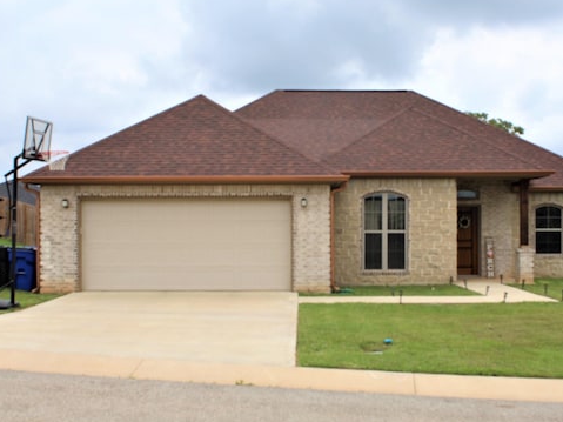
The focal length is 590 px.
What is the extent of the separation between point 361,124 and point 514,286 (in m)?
7.63

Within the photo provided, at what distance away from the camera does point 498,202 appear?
1749cm

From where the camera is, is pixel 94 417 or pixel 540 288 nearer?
pixel 94 417

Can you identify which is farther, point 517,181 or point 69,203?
point 517,181

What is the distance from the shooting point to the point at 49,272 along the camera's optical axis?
1449 centimetres

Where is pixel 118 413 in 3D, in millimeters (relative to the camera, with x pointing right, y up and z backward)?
(-1531, -1898, -5560)

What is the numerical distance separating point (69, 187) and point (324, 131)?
847cm

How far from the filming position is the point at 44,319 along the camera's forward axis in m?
10.8

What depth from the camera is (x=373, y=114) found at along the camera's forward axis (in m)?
21.0

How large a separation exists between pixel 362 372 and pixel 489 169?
1032cm

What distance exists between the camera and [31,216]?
3063 centimetres

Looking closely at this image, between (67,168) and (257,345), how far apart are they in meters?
8.26

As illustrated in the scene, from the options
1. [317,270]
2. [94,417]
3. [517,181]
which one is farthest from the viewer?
[517,181]

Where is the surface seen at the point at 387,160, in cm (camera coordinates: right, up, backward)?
(295, 141, -1621)

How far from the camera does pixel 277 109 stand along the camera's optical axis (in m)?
21.3

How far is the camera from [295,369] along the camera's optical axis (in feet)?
23.5

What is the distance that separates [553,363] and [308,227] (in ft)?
25.3

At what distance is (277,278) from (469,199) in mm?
6837

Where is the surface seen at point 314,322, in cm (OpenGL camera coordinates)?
(57, -194, -1015)

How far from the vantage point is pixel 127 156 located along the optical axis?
1485cm

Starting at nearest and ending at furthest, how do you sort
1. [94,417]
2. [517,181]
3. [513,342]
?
[94,417] → [513,342] → [517,181]

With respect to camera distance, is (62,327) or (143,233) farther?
(143,233)

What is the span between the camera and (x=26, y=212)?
30161mm
